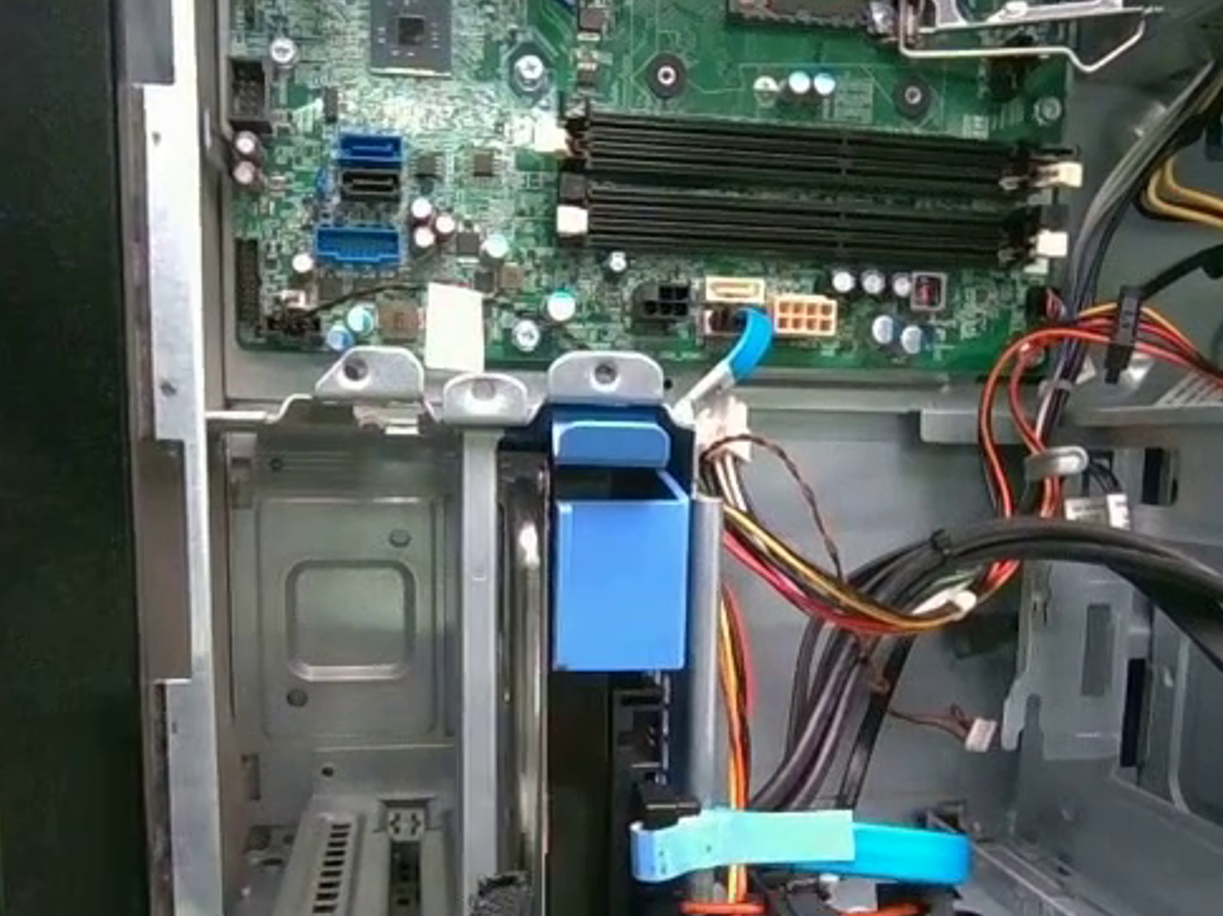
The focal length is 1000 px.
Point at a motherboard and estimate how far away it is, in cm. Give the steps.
Position in the image: (639, 145)
Edges: (228, 160), (1060, 160)
Size in pixels = 1060 − 228 = 832 px
True size ≈ 23.5 cm
Depth = focal length × true size ÷ size in pixels = 1000 × 23.5 ÷ 832 = 28.2 cm
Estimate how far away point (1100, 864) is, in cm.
29.2
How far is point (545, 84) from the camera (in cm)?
27.7
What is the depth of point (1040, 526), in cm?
25.5
